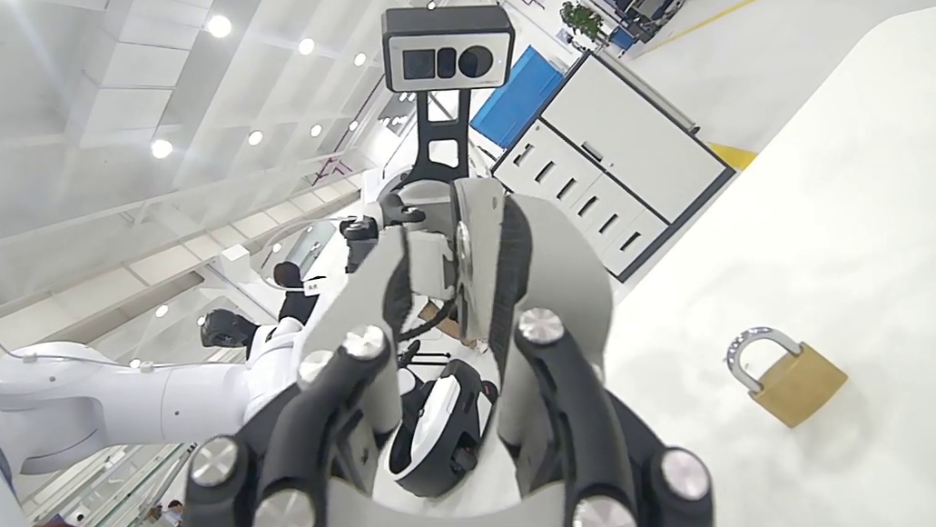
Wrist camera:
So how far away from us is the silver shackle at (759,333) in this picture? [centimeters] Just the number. 24.0
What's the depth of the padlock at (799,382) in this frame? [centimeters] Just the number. 23.8
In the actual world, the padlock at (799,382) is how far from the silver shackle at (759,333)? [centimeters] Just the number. 3.8
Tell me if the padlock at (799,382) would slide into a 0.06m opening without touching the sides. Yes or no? Yes
